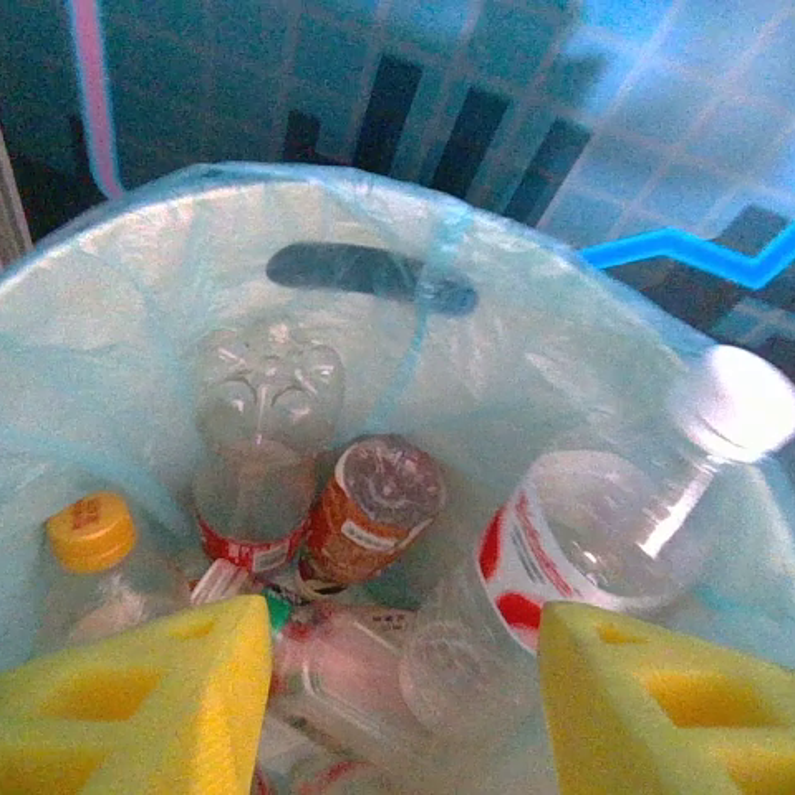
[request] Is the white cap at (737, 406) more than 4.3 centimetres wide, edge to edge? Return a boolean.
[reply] false
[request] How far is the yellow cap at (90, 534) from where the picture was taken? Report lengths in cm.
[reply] The depth at the yellow cap at (90, 534) is 24.2 centimetres.
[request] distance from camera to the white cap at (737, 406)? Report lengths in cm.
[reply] From the viewpoint of this photo, the white cap at (737, 406) is 18.2 centimetres away.
